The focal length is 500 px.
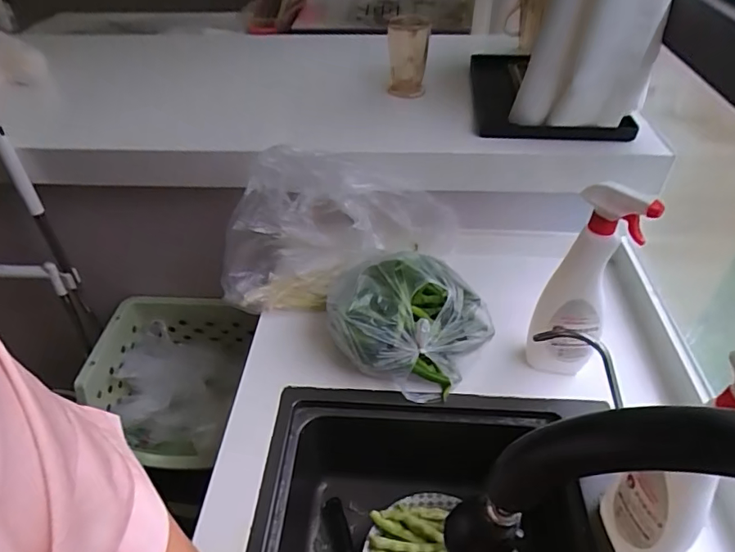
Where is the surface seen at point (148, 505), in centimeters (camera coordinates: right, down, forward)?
(-13.4, 14.1, 30.7)

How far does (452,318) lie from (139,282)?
0.686 meters

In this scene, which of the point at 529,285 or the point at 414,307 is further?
the point at 529,285

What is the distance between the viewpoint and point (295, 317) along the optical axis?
80.8 centimetres

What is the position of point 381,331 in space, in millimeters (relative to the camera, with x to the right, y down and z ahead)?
(19, 74, 674)

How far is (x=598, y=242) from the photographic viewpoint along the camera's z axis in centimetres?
59.2

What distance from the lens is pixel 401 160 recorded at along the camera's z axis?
2.465 ft

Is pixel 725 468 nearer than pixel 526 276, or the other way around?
pixel 725 468

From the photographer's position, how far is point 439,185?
0.799 metres

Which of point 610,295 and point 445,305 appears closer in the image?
point 445,305

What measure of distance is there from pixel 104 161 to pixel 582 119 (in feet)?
2.492

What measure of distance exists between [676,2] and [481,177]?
0.362m

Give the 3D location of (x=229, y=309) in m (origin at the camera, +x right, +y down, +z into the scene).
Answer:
(-0.289, 0.071, 1.047)

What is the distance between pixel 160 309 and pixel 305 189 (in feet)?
1.741

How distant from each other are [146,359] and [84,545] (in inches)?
33.77

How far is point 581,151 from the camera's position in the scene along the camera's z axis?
2.509ft

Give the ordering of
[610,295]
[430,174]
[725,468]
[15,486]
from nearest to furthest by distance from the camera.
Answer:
[725,468], [15,486], [430,174], [610,295]

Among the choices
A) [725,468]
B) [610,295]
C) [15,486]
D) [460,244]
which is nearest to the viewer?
[725,468]

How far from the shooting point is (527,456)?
254 mm

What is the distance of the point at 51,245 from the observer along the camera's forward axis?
2.897ft

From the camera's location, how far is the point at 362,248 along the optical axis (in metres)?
0.767

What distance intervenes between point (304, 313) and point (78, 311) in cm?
49.8

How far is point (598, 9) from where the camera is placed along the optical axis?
2.359 feet
